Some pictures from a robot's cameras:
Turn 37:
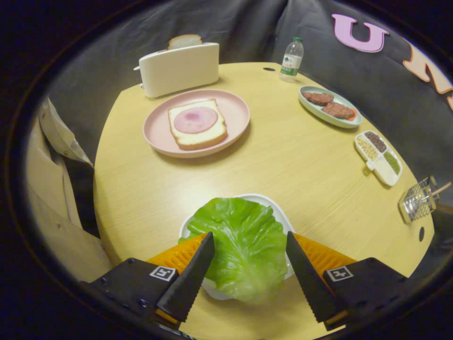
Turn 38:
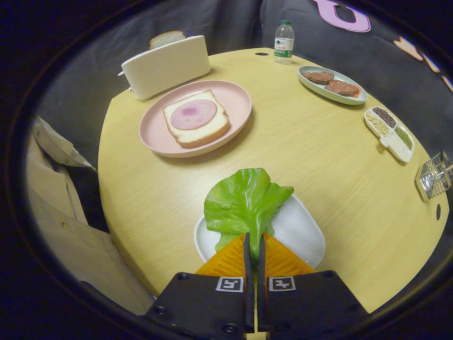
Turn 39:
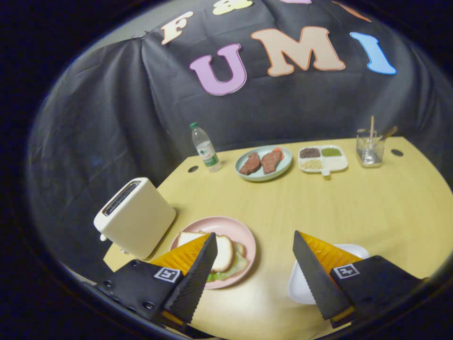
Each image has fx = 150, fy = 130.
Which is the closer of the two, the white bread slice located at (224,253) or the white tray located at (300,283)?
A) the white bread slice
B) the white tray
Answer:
B
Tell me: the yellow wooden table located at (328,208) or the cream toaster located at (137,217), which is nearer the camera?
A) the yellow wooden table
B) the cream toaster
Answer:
A
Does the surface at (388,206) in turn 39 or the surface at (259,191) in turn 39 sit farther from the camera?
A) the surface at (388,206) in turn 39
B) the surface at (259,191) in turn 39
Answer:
B
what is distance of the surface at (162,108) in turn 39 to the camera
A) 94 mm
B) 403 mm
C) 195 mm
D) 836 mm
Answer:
D
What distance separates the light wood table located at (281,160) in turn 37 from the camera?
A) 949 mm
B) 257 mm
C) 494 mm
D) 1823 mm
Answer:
B
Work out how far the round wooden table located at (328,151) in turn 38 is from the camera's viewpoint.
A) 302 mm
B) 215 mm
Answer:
B
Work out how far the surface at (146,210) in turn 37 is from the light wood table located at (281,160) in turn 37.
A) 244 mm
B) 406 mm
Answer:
A
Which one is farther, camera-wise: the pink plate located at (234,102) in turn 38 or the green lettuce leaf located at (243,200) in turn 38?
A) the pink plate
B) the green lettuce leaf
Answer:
A
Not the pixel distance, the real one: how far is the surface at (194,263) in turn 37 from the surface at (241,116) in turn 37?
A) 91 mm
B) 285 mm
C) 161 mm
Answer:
B
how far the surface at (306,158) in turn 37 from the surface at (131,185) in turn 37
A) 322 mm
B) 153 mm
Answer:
A
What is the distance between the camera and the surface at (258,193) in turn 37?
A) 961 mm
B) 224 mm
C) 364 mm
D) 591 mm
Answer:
B
